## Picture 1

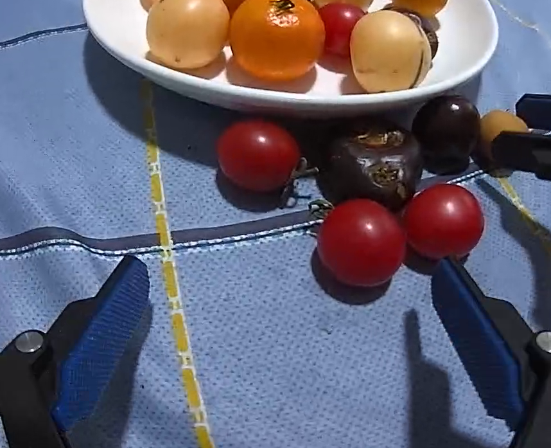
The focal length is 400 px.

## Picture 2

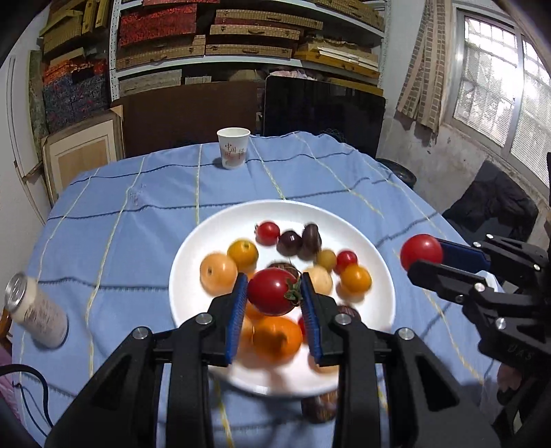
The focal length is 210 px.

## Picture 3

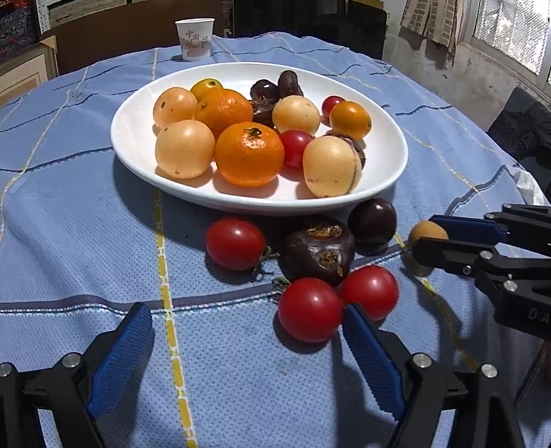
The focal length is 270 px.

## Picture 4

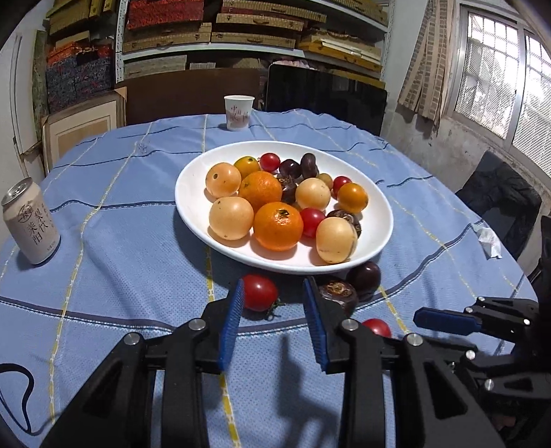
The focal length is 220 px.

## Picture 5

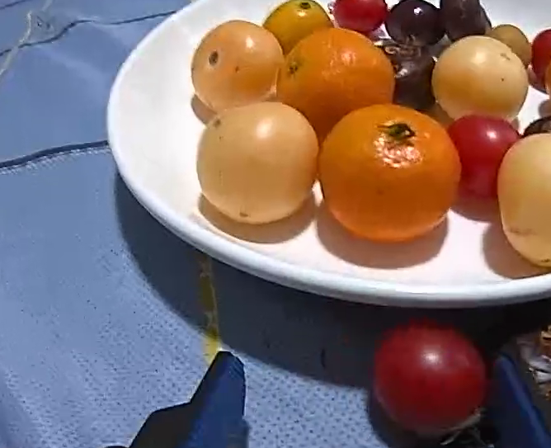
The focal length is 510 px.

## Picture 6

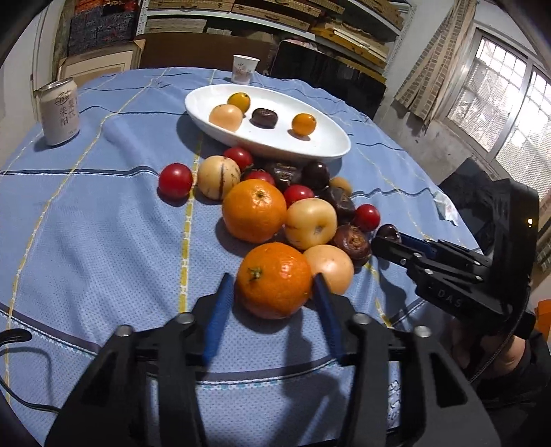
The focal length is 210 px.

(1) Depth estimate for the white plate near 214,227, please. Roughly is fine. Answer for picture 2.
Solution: 271mm
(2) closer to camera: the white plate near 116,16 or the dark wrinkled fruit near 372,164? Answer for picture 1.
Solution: the dark wrinkled fruit
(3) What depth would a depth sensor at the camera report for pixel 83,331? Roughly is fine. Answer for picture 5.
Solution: 166mm
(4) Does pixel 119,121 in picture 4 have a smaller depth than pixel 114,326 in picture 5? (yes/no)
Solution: no
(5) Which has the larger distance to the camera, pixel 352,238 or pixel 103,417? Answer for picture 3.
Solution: pixel 352,238
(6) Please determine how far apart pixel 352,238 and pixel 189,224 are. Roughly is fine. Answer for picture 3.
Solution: 101mm
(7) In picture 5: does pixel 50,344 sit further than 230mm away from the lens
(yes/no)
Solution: no
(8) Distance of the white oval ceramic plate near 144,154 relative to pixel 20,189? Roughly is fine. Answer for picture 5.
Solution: 89mm
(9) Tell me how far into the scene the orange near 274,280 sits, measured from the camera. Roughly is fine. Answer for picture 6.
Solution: 108mm
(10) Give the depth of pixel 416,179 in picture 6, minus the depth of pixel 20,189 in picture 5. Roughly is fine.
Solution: 151mm
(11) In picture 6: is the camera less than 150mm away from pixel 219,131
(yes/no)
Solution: no
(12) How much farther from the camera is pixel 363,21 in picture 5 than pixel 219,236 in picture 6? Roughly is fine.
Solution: 97mm
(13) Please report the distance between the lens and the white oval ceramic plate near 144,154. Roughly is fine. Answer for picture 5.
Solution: 183mm
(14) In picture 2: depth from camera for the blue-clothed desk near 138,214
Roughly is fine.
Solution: 320mm
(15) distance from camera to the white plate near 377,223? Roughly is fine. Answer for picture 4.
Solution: 238mm
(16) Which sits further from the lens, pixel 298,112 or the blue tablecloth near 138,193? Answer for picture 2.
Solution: pixel 298,112
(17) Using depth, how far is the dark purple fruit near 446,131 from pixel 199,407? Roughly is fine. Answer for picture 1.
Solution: 145mm
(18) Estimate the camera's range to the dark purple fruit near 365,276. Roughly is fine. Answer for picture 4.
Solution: 172mm
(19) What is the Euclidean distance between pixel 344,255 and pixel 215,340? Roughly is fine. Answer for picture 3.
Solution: 78mm
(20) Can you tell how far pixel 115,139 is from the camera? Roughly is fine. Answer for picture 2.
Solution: 887mm
